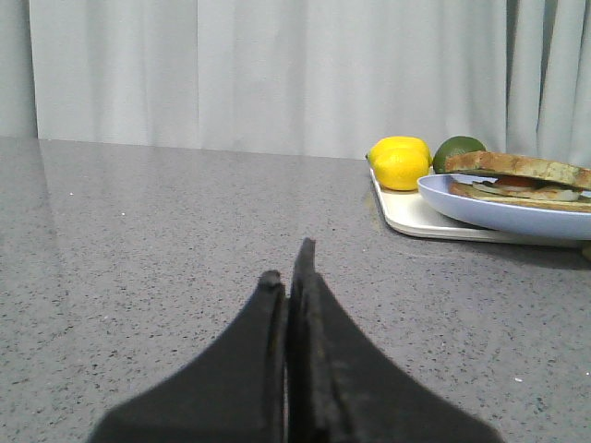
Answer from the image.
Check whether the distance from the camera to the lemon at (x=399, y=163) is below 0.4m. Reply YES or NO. NO
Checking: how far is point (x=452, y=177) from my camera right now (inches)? Maybe 21.9in.
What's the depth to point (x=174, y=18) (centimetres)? It's roughly 73.3cm from the lens.
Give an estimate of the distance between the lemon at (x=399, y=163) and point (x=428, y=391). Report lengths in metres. The distance is about 0.523m.
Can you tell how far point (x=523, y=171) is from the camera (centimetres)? Point (x=523, y=171) sits about 45.0cm away.
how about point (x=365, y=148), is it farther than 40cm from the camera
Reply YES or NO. YES
